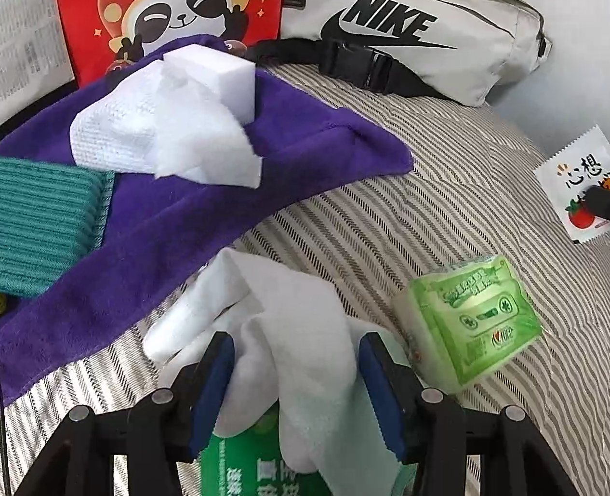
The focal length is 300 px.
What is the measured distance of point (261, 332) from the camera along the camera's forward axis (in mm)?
104

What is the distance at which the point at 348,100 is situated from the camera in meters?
0.25

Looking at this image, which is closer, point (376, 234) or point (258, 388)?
point (258, 388)

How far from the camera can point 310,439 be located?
3.51 inches

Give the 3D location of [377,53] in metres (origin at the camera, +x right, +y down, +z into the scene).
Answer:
(0.074, -0.195, 0.244)

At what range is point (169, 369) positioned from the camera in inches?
4.31

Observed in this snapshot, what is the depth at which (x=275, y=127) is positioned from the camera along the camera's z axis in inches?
7.67

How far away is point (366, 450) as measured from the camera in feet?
0.30

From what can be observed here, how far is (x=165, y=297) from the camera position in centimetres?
13.1

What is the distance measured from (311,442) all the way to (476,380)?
7.5 cm

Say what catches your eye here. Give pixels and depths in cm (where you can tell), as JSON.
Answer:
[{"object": "green tissue pack", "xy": [469, 315], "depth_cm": 11.9}, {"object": "crumpled white cloth", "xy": [296, 315], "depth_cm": 10.8}, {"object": "white tissue", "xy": [166, 132]}, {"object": "green wipes pack", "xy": [263, 483], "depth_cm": 9.0}, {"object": "cream Nike waist bag", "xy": [406, 20], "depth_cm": 22.9}, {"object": "teal cloth", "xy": [16, 228]}]

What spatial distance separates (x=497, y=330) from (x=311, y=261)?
0.10m

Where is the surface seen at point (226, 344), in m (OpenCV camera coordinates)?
(-0.029, 0.035, 0.102)

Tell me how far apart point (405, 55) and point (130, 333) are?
1.132 ft

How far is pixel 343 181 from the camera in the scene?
7.20 inches

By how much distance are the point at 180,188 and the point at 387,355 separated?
14.3cm

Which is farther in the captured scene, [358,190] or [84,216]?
[358,190]

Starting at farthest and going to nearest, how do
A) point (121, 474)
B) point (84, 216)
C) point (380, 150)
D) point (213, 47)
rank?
point (213, 47) > point (380, 150) > point (84, 216) > point (121, 474)
